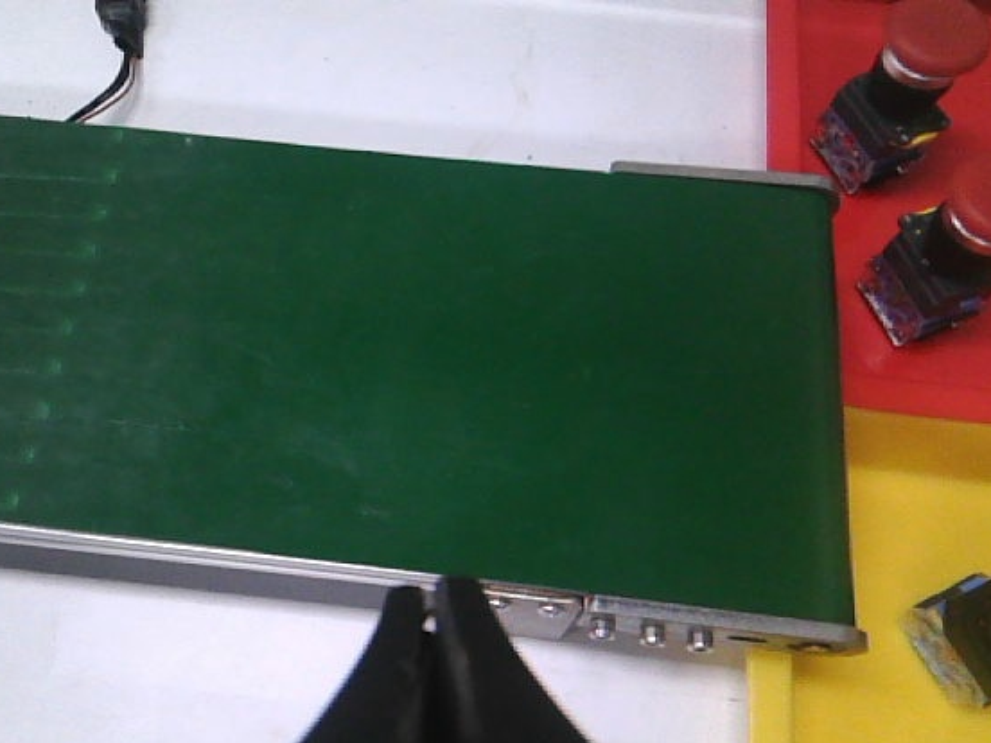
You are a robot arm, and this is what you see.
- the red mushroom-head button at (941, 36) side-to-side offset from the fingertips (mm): right: 179
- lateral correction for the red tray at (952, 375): right
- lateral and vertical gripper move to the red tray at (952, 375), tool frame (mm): right: 200 / down: 39
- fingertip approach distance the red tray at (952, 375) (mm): 235
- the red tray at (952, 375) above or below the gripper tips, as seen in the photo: above
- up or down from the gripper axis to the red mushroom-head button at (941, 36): up
